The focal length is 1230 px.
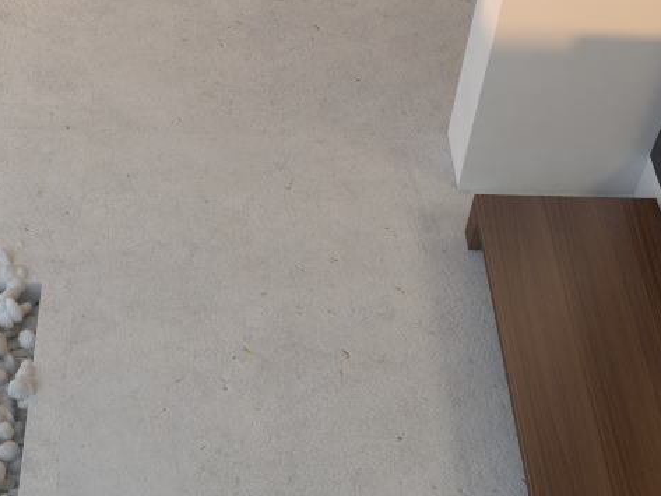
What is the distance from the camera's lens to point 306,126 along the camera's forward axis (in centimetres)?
253

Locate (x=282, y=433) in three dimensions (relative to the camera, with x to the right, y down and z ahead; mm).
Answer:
(-78, 305, 2010)

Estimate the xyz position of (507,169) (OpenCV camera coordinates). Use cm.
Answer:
(34, -15, 242)

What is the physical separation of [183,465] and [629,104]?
106cm

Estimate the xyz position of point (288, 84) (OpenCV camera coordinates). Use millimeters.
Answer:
(-88, -341, 2615)

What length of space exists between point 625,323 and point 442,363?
320mm

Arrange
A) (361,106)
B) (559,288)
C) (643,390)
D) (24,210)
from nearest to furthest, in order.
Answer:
(643,390), (559,288), (24,210), (361,106)

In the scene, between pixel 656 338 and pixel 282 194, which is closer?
pixel 656 338

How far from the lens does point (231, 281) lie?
2.23 meters

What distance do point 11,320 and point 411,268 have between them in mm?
724

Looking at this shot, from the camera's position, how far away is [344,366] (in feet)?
6.95

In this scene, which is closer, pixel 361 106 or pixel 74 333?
pixel 74 333

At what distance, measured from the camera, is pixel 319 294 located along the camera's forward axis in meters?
2.23

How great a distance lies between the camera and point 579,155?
7.87 feet

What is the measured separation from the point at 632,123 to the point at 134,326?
39.5 inches

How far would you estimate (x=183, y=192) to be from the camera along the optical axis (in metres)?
2.37

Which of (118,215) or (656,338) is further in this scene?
(118,215)

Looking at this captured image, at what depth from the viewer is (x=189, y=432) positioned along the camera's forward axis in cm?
200

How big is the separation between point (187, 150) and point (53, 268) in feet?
1.30

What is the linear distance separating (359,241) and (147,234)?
396mm

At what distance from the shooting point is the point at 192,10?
2757 millimetres

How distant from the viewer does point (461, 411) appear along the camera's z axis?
2.07 meters

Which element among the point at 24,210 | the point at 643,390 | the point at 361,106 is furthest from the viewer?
the point at 361,106
